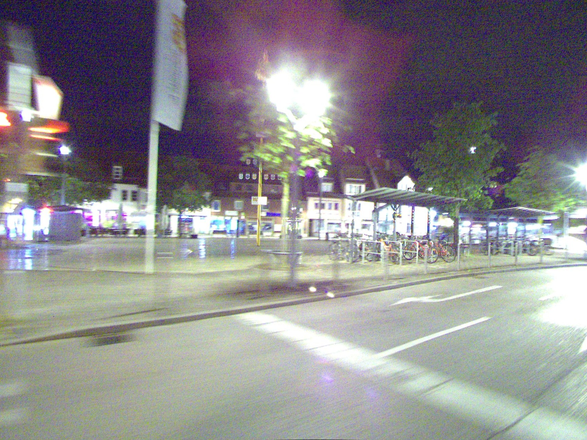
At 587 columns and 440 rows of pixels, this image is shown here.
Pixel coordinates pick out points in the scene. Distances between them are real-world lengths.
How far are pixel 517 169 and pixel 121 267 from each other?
1023 inches

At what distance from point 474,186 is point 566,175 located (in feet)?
40.1

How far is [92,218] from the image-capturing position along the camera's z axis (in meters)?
52.1

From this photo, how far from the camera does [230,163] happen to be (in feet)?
197

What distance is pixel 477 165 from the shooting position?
16.4 meters

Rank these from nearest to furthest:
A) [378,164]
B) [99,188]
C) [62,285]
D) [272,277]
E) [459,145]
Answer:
[62,285], [272,277], [459,145], [99,188], [378,164]

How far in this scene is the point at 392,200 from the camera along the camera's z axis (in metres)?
14.4

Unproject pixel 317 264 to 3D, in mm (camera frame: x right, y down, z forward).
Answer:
(791, 1413, 11742)

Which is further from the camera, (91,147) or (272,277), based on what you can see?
(91,147)

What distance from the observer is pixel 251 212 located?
56.4 m

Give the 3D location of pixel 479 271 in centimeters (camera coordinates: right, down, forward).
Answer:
(638, 171, 1194)

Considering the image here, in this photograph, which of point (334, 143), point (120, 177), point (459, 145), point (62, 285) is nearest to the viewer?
point (62, 285)

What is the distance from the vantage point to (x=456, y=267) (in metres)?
12.1

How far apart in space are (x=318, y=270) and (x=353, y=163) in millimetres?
56322

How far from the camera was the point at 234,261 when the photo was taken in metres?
12.6

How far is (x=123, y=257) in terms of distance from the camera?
14.3m

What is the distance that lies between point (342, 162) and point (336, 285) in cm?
5773

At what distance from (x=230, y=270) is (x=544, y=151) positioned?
23260mm

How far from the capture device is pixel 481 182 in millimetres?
16266

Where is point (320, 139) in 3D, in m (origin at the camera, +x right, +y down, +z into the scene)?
(0.78, -2.21, 10.26)

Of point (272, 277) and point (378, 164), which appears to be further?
point (378, 164)

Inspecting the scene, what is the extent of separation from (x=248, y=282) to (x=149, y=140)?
15.2 ft

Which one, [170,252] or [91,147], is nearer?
[170,252]
